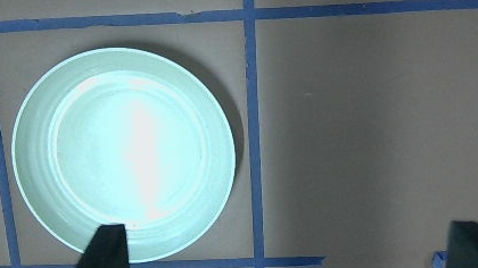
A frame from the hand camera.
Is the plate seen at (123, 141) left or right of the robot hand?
Left.

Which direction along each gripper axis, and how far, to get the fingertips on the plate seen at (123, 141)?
Left: 13.1cm, down: 5.8cm, forward: 31.6cm.

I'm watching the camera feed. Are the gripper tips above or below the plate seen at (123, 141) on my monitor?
Below.

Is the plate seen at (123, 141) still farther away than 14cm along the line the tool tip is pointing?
Yes.

